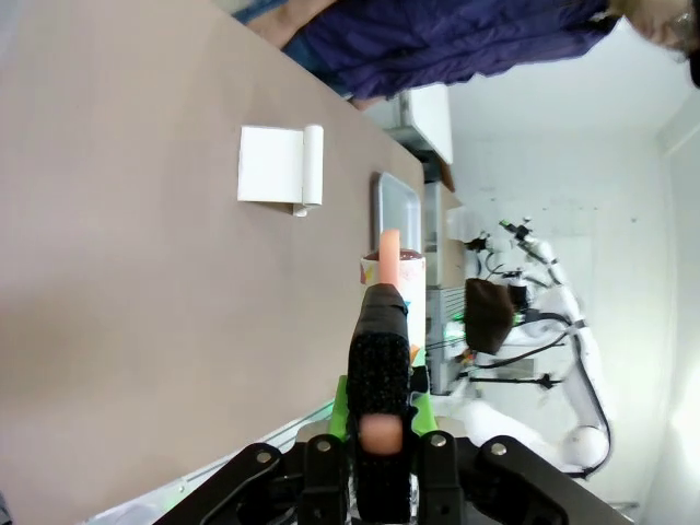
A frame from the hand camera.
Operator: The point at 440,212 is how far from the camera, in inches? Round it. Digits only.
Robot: 89
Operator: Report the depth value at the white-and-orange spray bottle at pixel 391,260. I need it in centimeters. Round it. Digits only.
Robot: 21
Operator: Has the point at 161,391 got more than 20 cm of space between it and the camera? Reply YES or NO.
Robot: YES
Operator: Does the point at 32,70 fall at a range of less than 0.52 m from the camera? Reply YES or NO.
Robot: YES
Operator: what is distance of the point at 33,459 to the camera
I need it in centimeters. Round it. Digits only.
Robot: 24
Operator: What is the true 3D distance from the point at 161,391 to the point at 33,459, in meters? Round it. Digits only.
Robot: 0.17
